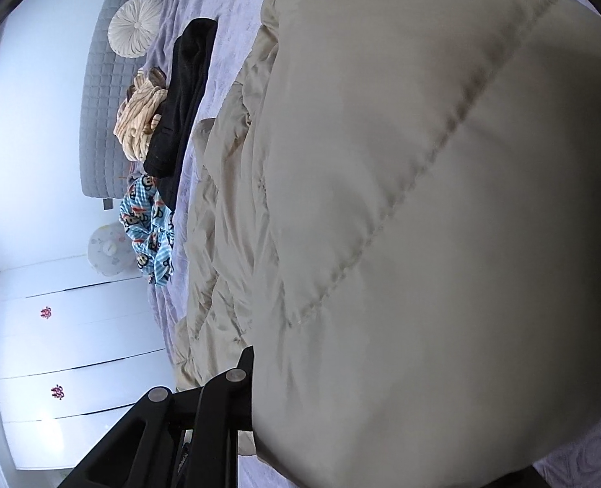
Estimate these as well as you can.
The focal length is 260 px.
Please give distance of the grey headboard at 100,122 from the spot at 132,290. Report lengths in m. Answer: 1.6
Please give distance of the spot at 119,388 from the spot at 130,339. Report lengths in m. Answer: 0.5
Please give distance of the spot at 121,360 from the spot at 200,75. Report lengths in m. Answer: 2.2
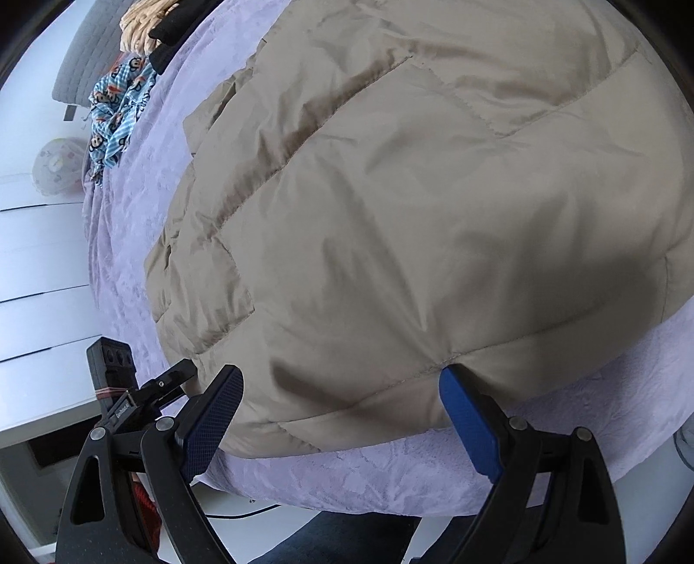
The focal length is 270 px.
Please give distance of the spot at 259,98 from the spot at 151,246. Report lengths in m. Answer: 0.4
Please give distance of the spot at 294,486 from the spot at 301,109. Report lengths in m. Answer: 0.3
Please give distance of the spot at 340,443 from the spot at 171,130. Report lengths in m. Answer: 0.5
